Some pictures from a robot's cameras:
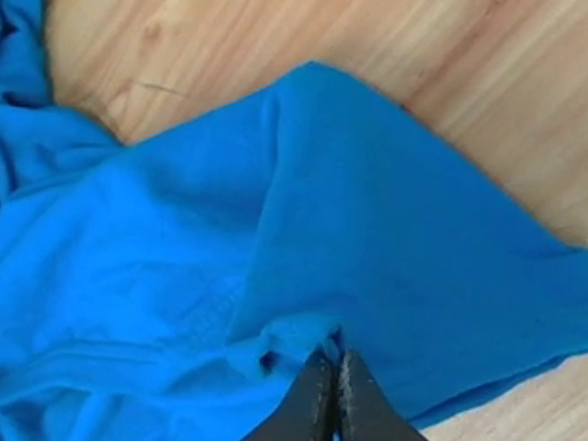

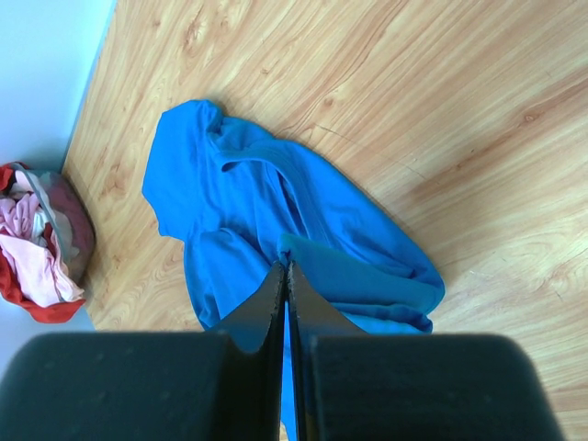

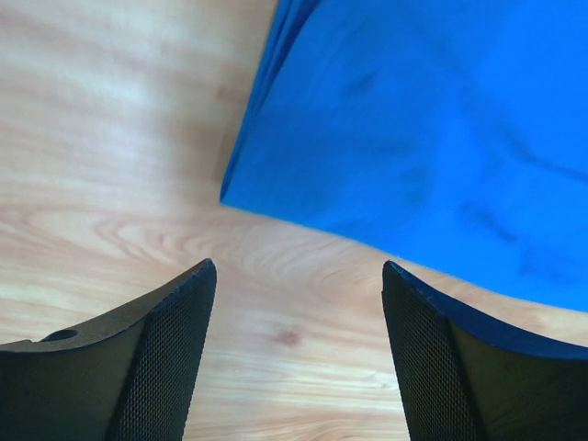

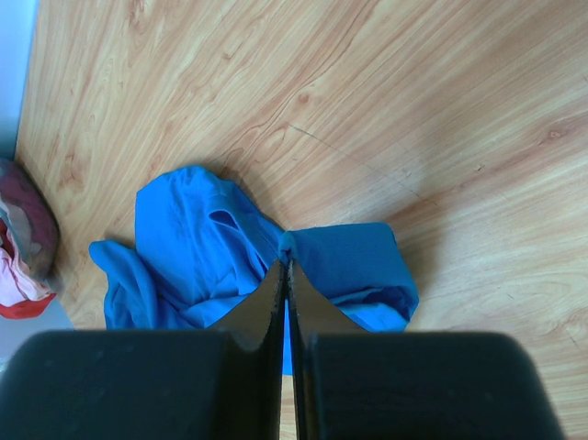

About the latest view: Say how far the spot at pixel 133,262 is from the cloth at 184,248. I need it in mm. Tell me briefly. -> About 105 mm, straight-line.
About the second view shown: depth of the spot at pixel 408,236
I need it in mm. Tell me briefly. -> 307 mm.
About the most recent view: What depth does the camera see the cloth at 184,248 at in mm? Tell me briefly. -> I'd say 417 mm.
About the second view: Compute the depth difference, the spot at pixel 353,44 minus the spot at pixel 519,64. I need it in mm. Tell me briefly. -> It's 65 mm deeper.
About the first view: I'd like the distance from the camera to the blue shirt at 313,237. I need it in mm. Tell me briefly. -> About 240 mm.
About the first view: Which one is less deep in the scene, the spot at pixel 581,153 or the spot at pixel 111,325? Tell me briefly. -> The spot at pixel 581,153 is nearer.
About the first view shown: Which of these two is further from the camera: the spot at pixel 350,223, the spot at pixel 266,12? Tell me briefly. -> Looks like the spot at pixel 266,12.
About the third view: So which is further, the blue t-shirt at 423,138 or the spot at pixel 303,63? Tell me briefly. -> The blue t-shirt at 423,138 is further away.
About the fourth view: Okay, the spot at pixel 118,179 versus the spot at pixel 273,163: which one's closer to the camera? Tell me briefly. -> The spot at pixel 273,163 is the nearer one.
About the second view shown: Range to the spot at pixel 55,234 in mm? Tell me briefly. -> Close to 653 mm.
